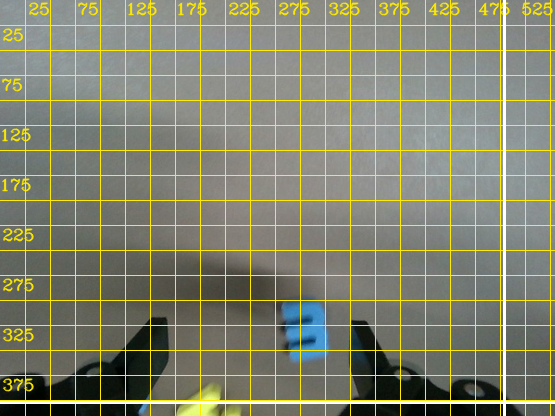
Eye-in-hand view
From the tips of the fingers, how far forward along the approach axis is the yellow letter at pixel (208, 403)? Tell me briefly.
3.3 centimeters along the approach axis.

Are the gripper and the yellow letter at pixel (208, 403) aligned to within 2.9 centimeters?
No.

